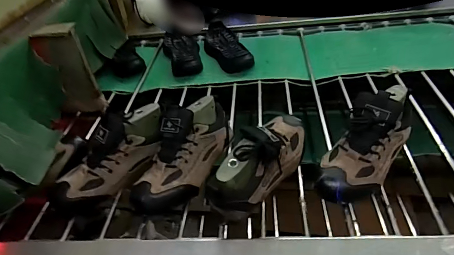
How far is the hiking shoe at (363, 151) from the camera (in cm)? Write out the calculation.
Edges: (399, 85), (335, 202)
Actual size parallel to the image plane ≈ 23.5 cm
Size in pixels = √((399 − 335)² + (202 − 85)²) = 133 px
Focal length ≈ 320 px
Distance = focal length × actual size ÷ size in pixels = 320 × 23.5 ÷ 133 = 56.5 cm
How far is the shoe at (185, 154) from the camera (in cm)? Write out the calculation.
Edges: (209, 95), (158, 213)
Actual size parallel to the image plane ≈ 24.0 cm
Size in pixels = √((209 − 158)² + (213 − 95)²) = 129 px
Distance = focal length × actual size ÷ size in pixels = 320 × 24.0 ÷ 129 = 59.5 cm
